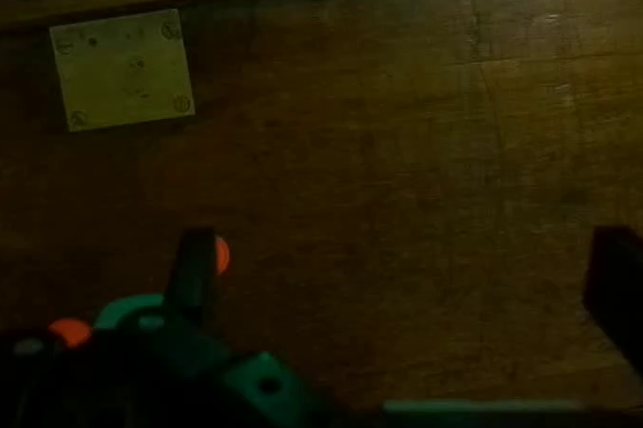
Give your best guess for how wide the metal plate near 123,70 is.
8.1cm
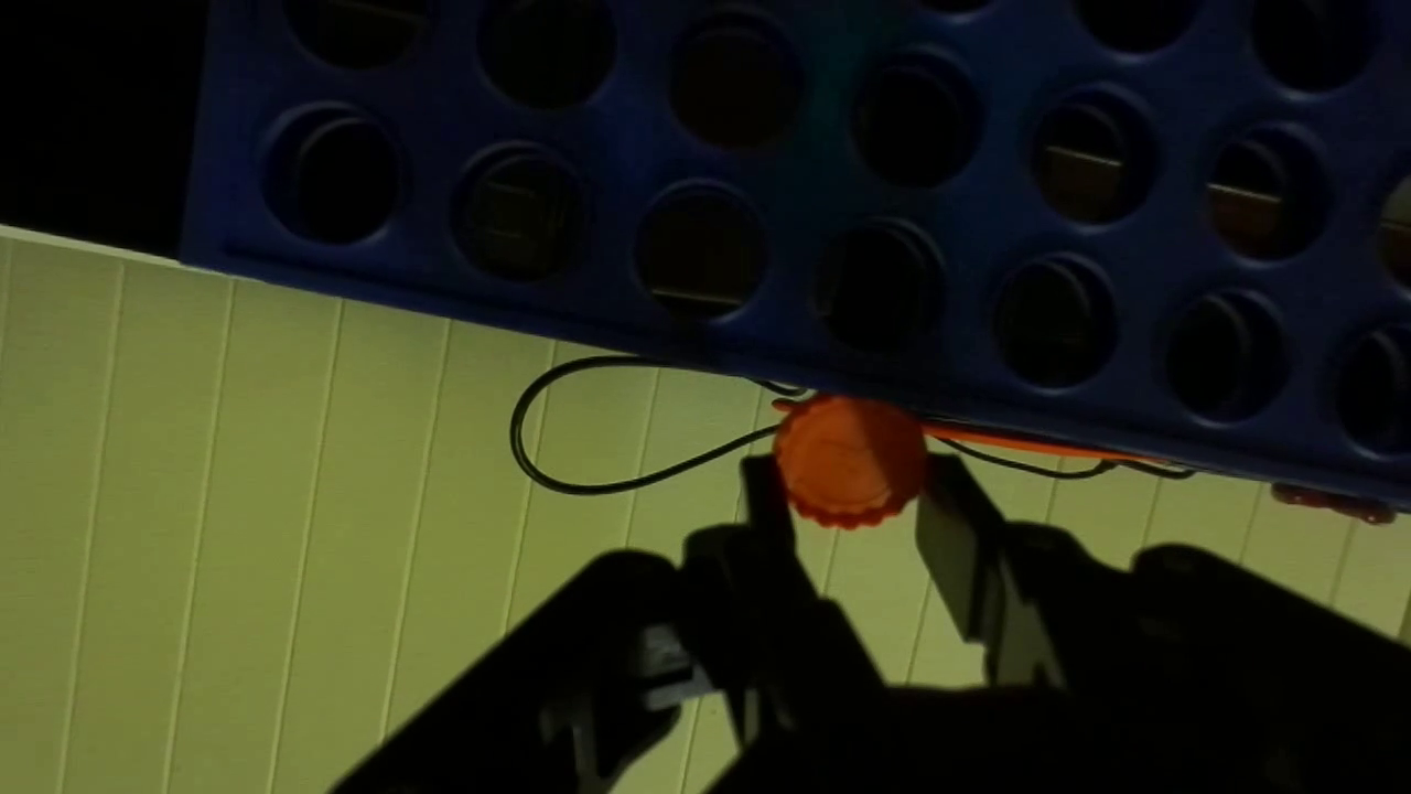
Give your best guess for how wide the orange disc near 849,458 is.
2.9cm
